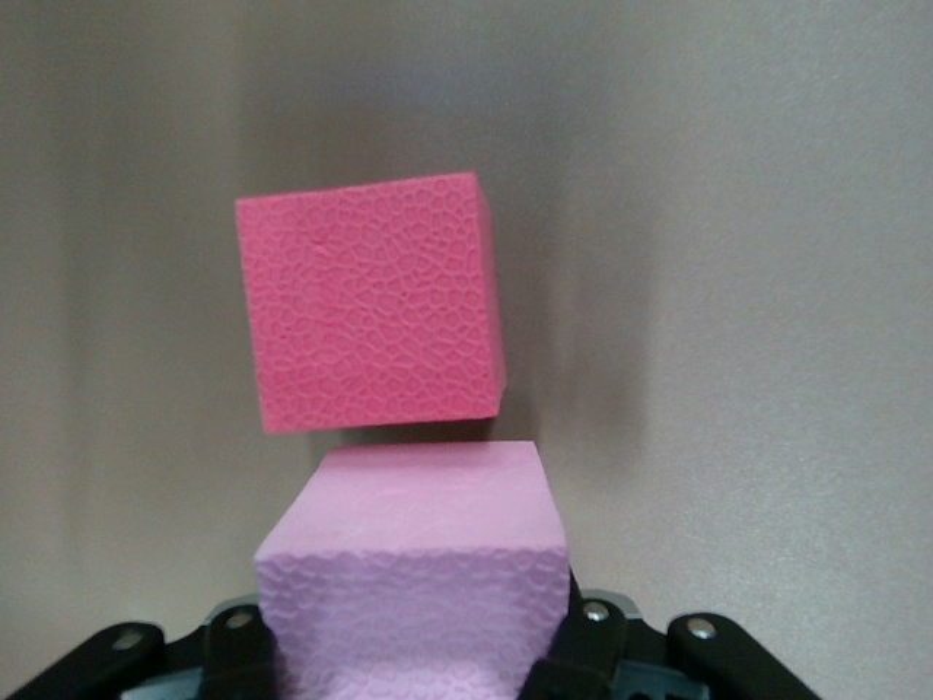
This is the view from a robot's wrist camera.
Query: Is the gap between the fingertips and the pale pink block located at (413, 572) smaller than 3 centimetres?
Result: No.
